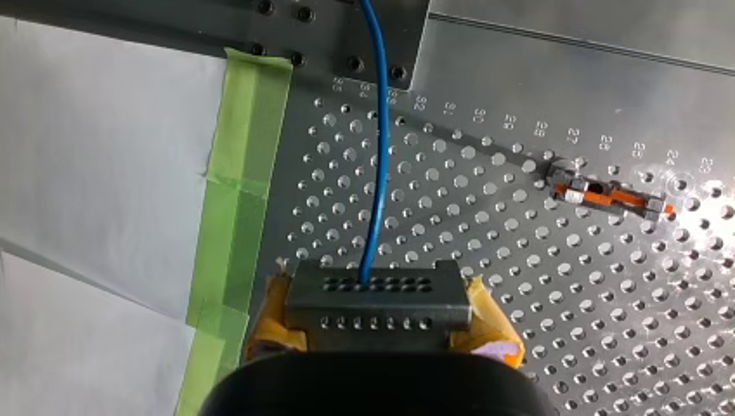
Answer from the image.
- point (179, 26) camera range (centimetres): 39
- point (200, 94) camera depth (centimetres): 39
- lens-to-point (215, 219) distance (centimetres): 40
- farthest of point (513, 299) and point (162, 266): point (162, 266)
- true distance point (288, 23) to point (162, 266) (centimetres): 21
